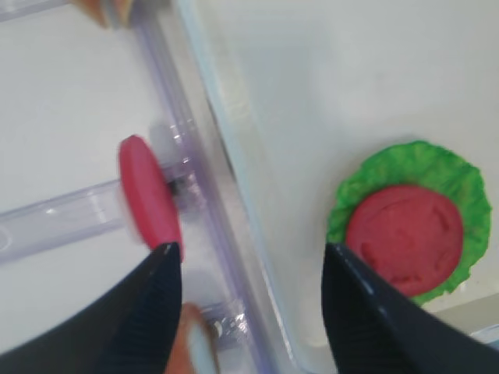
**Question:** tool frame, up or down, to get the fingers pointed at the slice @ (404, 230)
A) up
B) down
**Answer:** B)

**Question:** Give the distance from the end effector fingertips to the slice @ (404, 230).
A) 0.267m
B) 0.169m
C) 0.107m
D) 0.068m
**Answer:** B)

